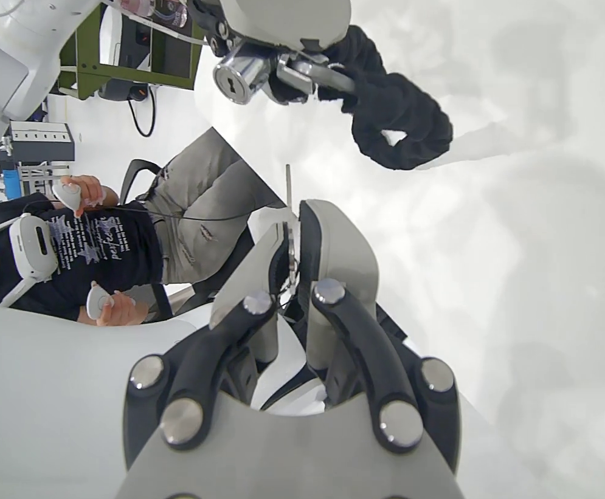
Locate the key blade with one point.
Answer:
[289, 189]

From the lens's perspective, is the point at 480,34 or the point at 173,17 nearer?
the point at 480,34

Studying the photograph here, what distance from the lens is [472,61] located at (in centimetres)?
25.4

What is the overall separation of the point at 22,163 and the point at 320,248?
5755 millimetres

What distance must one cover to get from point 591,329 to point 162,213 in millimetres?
952

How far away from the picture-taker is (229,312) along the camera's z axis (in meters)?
0.09

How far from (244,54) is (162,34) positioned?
127.5 centimetres

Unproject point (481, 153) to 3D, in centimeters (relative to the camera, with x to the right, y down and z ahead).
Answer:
(17.4, -9.2, 26.9)

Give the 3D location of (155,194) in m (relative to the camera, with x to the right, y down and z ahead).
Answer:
(-0.472, -0.173, 0.904)

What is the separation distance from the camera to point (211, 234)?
0.81 meters

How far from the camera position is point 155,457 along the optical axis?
2.20 inches

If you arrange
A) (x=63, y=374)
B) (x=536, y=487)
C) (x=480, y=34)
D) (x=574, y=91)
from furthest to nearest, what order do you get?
1. (x=536, y=487)
2. (x=63, y=374)
3. (x=480, y=34)
4. (x=574, y=91)

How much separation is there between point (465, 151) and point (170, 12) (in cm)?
111.3

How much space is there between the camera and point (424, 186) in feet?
1.03

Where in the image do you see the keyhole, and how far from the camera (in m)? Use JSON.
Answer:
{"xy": [232, 84], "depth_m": 0.112}

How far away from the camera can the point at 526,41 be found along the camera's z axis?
221mm

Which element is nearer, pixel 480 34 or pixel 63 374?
pixel 480 34

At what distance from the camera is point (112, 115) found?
275.3 cm

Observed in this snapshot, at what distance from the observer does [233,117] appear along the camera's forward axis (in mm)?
527
